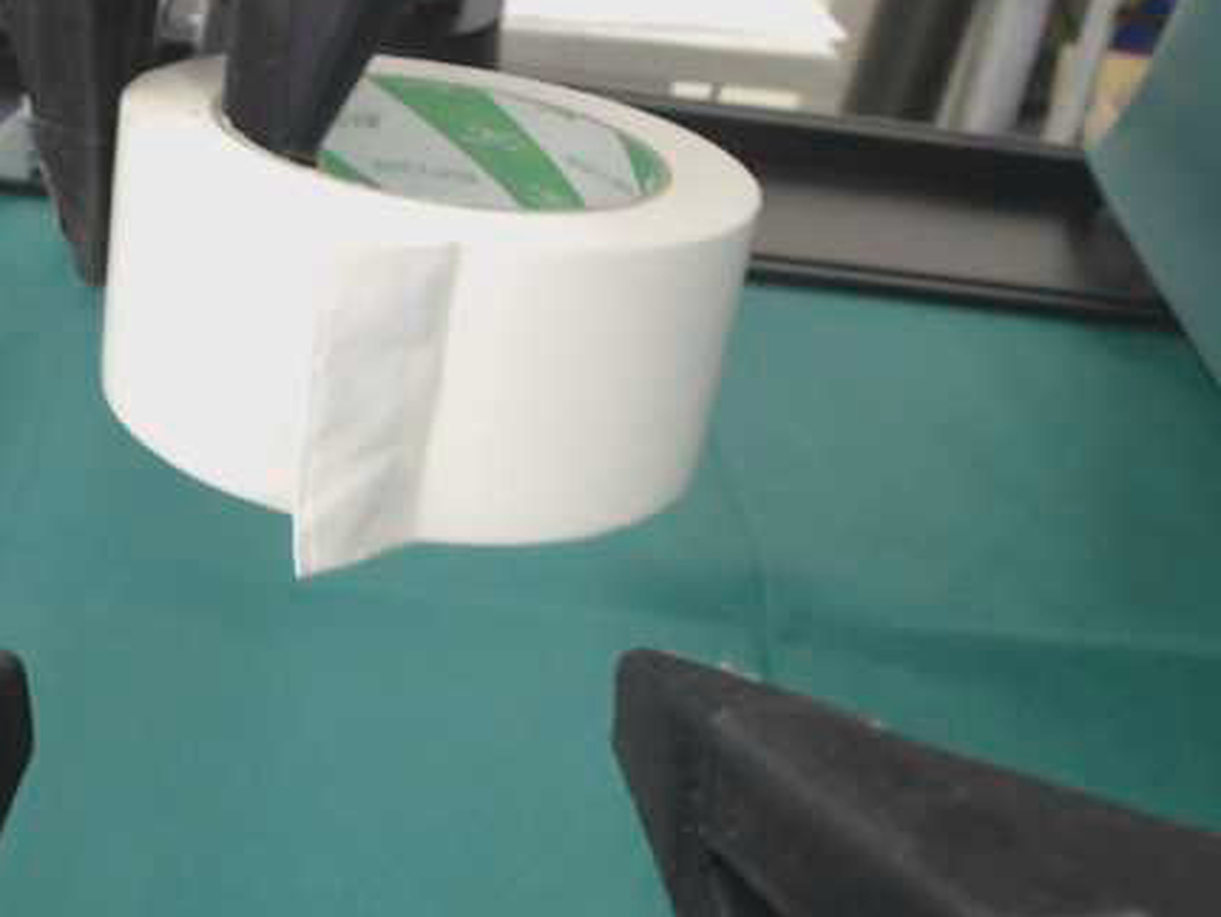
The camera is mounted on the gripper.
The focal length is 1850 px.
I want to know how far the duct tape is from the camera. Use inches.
10.7 inches

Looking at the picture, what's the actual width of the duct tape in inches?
4.1 inches

